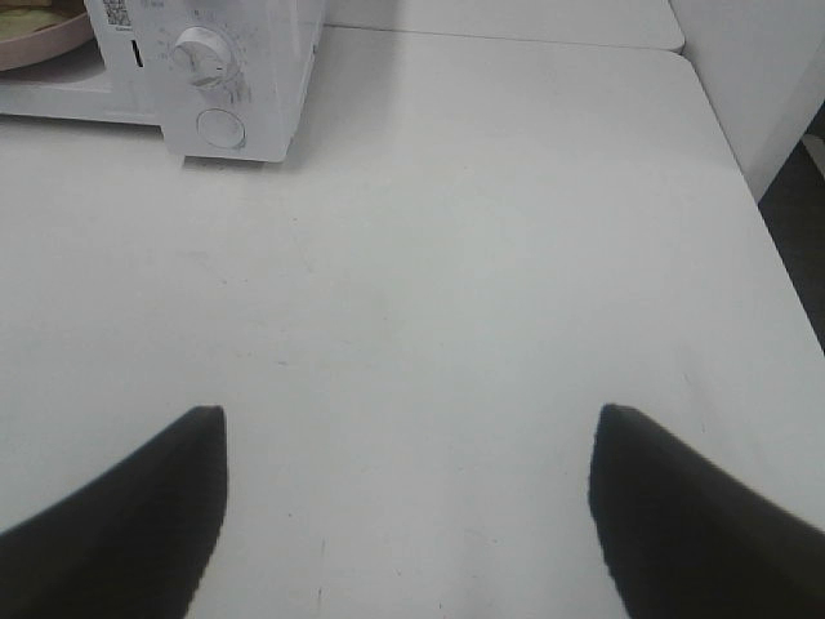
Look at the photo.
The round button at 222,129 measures 4 cm across.
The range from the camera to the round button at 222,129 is 49 cm.
